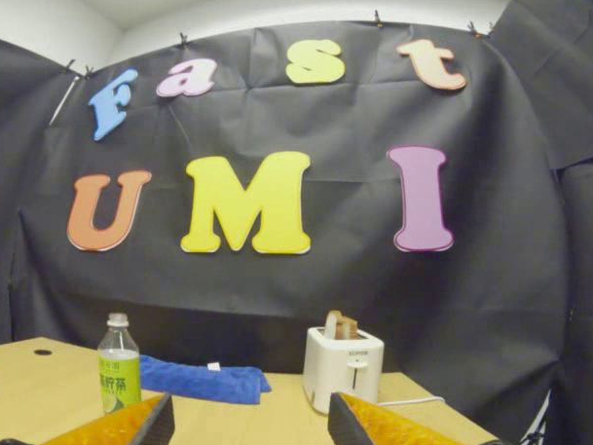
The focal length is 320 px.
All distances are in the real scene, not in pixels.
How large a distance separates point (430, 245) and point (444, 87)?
61.8 centimetres

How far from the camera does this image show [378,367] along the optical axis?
1.631 ft

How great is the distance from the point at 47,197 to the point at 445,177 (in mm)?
1395

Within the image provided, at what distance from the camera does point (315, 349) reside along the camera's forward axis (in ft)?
1.969

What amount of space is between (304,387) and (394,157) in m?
0.704

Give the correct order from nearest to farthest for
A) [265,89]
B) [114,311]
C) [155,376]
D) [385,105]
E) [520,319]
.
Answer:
1. [155,376]
2. [520,319]
3. [114,311]
4. [385,105]
5. [265,89]

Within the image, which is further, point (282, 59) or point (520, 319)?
point (282, 59)

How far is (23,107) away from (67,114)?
0.242 metres

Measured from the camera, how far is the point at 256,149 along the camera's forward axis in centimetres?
92.8

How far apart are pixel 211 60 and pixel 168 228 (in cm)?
82.4

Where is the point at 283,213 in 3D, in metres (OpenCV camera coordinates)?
(-0.032, -0.028, 0.847)

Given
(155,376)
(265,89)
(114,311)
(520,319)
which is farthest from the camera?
(265,89)

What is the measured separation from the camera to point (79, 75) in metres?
1.275

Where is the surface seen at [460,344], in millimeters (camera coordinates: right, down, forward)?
(442, 327, 703)

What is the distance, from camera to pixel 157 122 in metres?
1.055

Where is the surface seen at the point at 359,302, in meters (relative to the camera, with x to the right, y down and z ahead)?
(0.162, 0.217, 0.764)

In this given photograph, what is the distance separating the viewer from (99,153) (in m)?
1.052

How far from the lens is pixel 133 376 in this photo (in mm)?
322

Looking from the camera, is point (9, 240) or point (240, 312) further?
point (9, 240)

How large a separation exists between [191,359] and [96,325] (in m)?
0.350

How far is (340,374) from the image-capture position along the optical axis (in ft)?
1.609

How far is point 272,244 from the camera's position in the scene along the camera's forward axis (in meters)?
0.825

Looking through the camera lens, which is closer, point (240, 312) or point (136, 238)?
point (240, 312)
